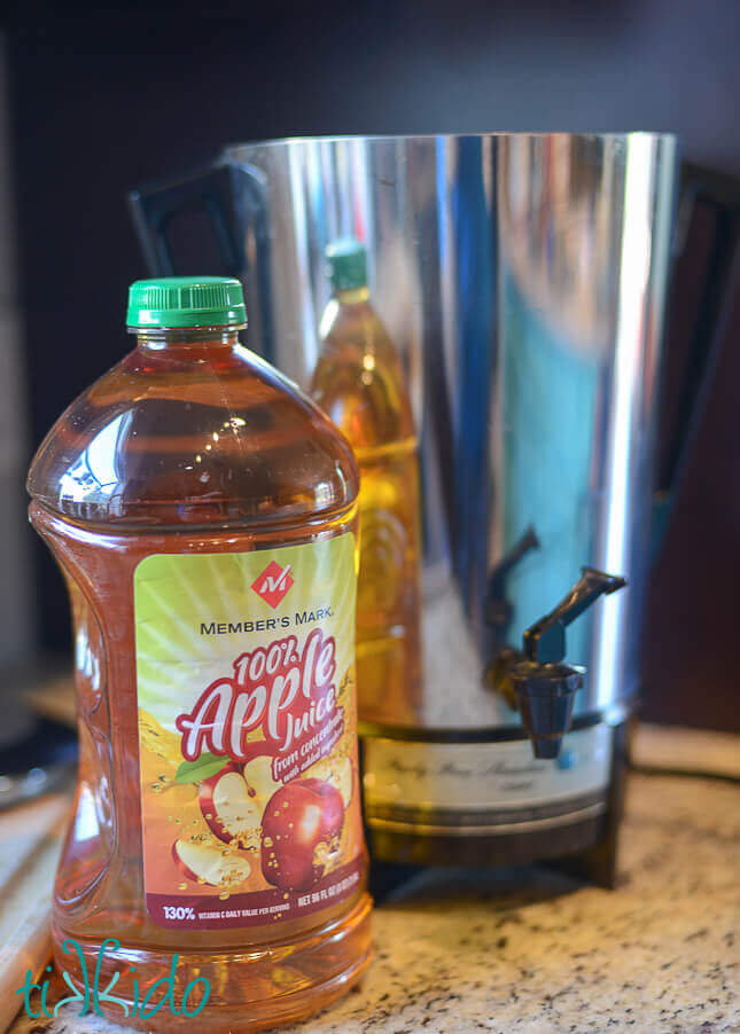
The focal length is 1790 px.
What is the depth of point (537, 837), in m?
0.810
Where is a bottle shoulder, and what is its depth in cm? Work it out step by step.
Position in the image: (193, 447)
Opposite edges: (39, 447), (349, 447)
Size in pixels = 349 - 39 = 310 px
Real size: about 12.6 cm
Depth = focal length * real size / size in pixels = 1790 * 12.6 / 310 = 72.8 cm
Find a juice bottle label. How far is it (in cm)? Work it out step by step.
Position in the image: (248, 734)
Opposite edges: (244, 923), (255, 551)
Size in pixels = sqrt((255 - 244)^2 + (923 - 551)^2) = 372 px
Real size: about 14.8 cm
Depth = focal length * real size / size in pixels = 1790 * 14.8 / 372 = 71.2 cm
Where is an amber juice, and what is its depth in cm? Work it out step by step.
Position in the image: (103, 523)
Opposite edges: (172, 334), (201, 1027)
Size in pixels = sqrt((201 - 172)^2 + (1027 - 334)^2) = 694 px
Real size: about 28.3 cm
Depth = focal length * real size / size in pixels = 1790 * 28.3 / 694 = 73.0 cm
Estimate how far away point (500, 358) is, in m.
0.763
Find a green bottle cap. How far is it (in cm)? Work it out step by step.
Position in the image: (186, 302)
Opposite edges: (129, 303), (243, 302)
Size in pixels = sqrt((243 - 129)^2 + (303 - 302)^2) = 114 px
Real size: about 4.6 cm
Depth = focal length * real size / size in pixels = 1790 * 4.6 / 114 = 72.2 cm
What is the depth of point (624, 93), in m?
0.972
